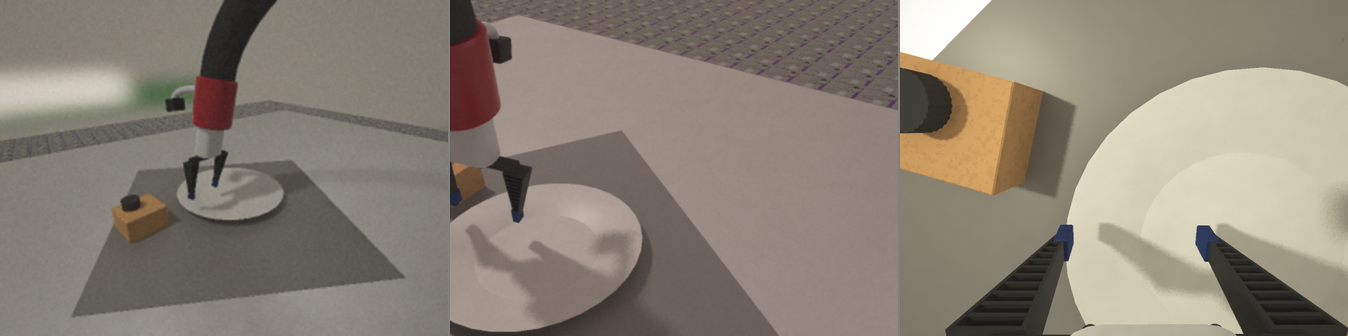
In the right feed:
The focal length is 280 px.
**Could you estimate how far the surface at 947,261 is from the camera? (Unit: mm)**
211 millimeters.

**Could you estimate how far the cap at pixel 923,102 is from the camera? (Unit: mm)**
135 millimeters.

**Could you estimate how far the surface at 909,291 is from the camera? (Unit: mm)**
219 millimeters.

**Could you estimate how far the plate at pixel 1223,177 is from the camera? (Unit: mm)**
178 millimeters.

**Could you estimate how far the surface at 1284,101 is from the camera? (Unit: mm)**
159 millimeters.

